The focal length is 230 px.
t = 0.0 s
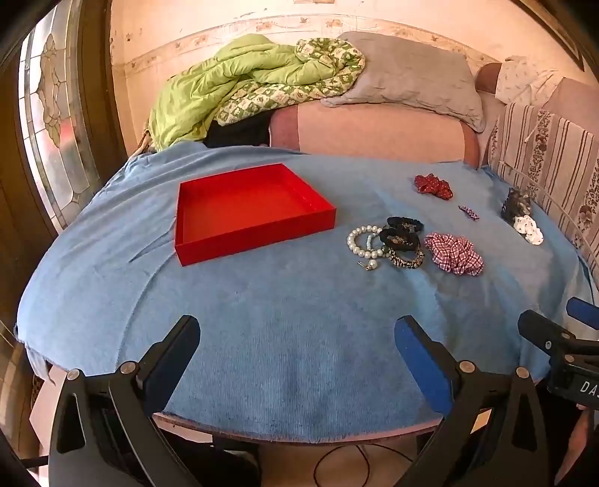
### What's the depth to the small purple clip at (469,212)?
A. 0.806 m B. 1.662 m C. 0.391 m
C. 0.391 m

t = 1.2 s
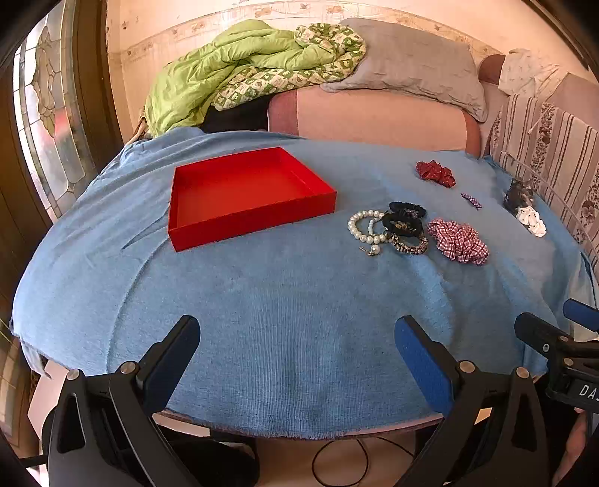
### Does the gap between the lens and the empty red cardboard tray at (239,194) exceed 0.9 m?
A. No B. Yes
A. No

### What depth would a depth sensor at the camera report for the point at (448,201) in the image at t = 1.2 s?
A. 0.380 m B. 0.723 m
A. 0.380 m

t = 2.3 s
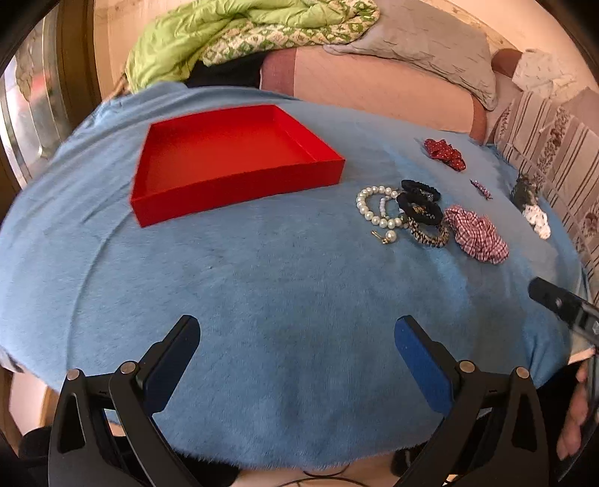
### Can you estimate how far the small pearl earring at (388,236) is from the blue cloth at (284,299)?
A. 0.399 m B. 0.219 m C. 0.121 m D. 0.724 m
C. 0.121 m

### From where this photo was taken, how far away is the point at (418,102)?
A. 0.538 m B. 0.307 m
A. 0.538 m

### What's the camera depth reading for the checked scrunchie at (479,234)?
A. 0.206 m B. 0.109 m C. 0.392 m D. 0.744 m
A. 0.206 m

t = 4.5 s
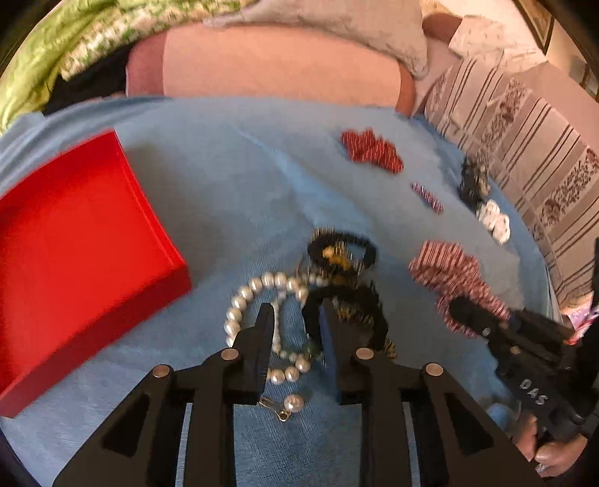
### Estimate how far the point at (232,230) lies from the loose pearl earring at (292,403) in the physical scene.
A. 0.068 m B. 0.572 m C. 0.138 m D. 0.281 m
C. 0.138 m

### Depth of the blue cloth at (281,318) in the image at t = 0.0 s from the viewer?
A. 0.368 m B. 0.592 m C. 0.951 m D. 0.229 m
D. 0.229 m

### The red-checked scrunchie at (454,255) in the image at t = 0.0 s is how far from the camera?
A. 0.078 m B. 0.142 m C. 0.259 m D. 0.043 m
C. 0.259 m

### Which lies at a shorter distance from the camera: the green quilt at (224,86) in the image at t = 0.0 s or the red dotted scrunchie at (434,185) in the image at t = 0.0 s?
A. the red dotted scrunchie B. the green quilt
A. the red dotted scrunchie

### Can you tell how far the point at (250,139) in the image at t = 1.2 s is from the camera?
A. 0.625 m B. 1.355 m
A. 0.625 m

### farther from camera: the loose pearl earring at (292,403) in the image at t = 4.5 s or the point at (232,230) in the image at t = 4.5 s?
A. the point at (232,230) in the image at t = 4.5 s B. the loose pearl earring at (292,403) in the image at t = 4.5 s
A. the point at (232,230) in the image at t = 4.5 s

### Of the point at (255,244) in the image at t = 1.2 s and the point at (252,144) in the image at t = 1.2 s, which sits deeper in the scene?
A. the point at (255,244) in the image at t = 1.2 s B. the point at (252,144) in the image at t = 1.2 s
B. the point at (252,144) in the image at t = 1.2 s

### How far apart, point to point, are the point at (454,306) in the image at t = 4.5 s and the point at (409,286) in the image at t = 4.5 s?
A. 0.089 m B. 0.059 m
B. 0.059 m

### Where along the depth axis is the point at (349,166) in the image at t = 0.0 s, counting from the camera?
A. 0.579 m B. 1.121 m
A. 0.579 m

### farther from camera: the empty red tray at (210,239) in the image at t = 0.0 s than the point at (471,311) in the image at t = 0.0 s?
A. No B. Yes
B. Yes

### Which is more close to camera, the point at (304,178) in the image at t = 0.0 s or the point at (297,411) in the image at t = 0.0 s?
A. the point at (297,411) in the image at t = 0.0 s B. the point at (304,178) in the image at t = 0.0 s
A. the point at (297,411) in the image at t = 0.0 s

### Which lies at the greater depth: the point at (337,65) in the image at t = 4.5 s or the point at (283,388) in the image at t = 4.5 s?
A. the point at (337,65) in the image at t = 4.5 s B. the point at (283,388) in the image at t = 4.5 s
A. the point at (337,65) in the image at t = 4.5 s

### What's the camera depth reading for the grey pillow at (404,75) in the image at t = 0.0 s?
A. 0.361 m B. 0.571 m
B. 0.571 m

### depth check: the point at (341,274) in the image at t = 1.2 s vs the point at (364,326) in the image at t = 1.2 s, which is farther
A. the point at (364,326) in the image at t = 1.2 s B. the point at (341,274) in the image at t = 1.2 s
B. the point at (341,274) in the image at t = 1.2 s

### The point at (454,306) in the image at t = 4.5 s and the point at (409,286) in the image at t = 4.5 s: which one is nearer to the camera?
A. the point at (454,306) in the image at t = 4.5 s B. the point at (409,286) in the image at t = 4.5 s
A. the point at (454,306) in the image at t = 4.5 s

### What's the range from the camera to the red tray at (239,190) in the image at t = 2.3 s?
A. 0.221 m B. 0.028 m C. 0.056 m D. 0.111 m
A. 0.221 m

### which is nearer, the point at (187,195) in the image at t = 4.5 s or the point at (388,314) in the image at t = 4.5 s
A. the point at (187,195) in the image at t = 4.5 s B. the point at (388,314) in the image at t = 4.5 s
B. the point at (388,314) in the image at t = 4.5 s

